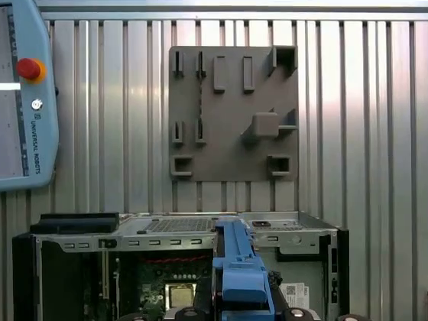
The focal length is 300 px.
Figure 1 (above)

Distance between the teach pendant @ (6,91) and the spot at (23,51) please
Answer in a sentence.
The distance separating the teach pendant @ (6,91) and the spot at (23,51) is roughly 67 millimetres.
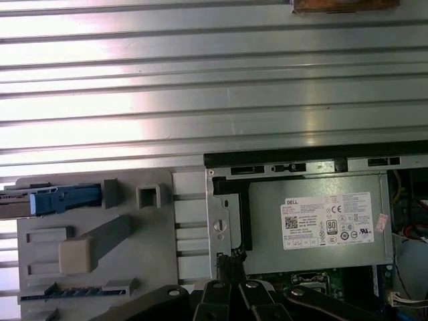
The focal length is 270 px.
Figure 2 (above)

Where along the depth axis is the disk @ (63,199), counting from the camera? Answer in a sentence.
Along the camera's viewing axis, the disk @ (63,199) is 249 millimetres out.
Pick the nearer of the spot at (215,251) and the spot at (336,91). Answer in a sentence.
Between the spot at (215,251) and the spot at (336,91), the one that comes first in depth is the spot at (215,251).
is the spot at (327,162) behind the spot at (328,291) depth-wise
no
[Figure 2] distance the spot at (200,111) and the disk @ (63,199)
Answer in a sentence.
Going straight from the spot at (200,111) to the disk @ (63,199) covers 210 millimetres.
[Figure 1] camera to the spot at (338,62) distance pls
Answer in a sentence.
Measured from the camera, the spot at (338,62) is 502 millimetres away.
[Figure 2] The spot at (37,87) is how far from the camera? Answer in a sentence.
The range from the camera to the spot at (37,87) is 376 millimetres.
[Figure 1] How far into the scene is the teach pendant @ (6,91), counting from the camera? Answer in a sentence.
In camera coordinates, the teach pendant @ (6,91) has a depth of 462 millimetres.
